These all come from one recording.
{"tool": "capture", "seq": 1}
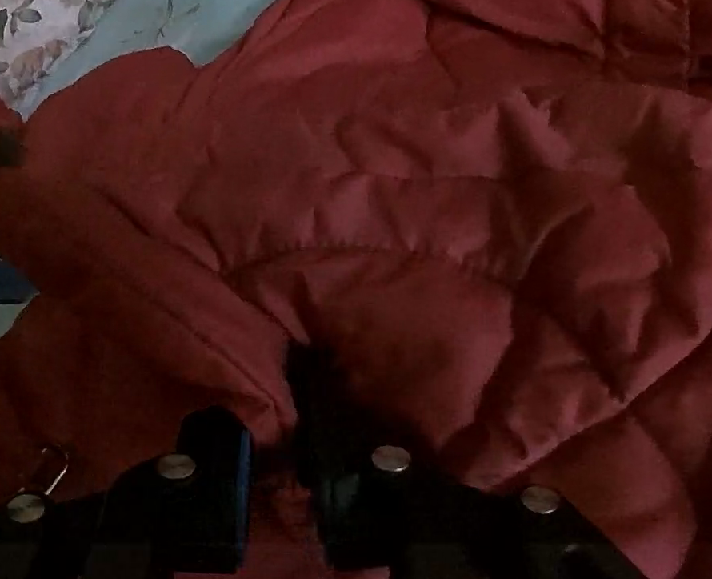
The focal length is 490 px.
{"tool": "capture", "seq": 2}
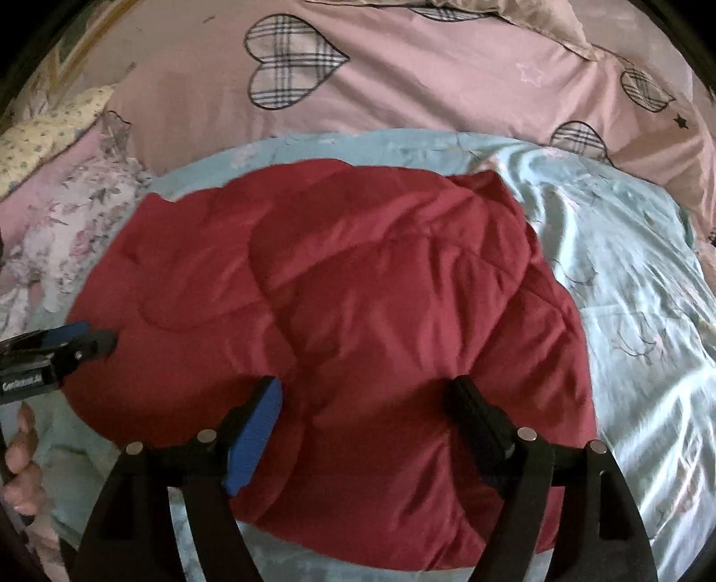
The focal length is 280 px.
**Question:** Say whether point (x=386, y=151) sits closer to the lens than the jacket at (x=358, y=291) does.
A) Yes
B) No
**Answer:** B

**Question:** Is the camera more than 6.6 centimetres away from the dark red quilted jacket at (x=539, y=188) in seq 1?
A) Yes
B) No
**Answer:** A

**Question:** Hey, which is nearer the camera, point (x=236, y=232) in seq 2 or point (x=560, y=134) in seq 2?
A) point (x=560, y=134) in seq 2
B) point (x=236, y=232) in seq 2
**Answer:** B

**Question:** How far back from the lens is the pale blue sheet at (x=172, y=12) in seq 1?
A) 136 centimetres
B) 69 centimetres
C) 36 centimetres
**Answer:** C

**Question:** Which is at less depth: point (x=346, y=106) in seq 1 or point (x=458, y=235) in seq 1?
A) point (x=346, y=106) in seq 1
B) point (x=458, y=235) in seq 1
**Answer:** B

